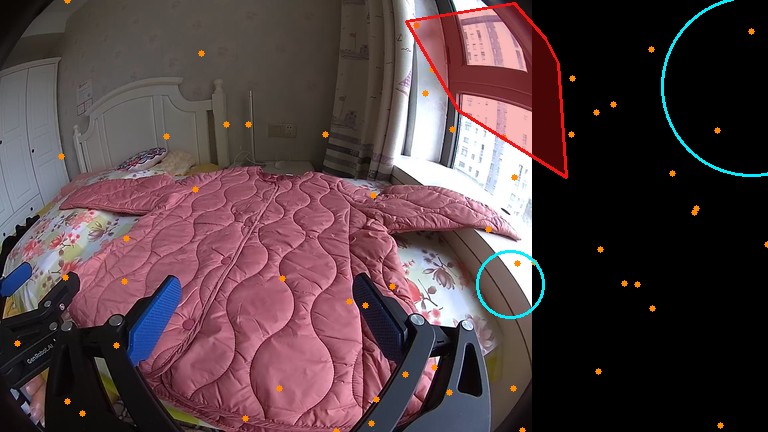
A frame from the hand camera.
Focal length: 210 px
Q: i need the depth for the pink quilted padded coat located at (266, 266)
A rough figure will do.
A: 280 mm
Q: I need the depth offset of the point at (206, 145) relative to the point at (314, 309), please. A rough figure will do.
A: 1049 mm
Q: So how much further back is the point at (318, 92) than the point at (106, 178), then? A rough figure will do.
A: 497 mm
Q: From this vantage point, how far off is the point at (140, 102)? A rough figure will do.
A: 1095 mm
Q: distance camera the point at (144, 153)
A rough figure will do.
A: 1065 mm
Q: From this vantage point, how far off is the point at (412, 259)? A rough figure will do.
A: 306 mm
